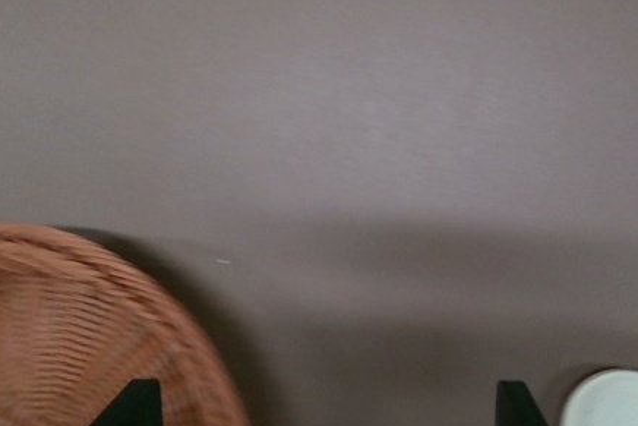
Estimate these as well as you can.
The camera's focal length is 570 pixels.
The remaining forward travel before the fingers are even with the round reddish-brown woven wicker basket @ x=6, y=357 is nineteen centimetres.
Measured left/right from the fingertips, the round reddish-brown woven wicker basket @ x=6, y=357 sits twenty-three centimetres to the left.
